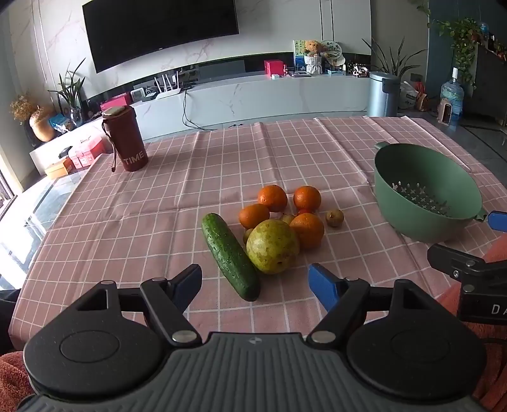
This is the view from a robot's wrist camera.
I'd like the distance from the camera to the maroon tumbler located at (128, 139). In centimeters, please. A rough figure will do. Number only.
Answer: 49
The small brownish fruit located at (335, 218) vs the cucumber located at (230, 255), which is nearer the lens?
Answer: cucumber
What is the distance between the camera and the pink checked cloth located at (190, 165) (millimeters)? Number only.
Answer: 521
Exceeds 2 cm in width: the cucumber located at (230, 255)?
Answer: Yes
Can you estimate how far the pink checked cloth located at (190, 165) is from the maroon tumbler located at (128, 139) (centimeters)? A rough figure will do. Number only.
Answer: 17
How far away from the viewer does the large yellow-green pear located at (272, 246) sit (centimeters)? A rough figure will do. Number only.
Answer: 26
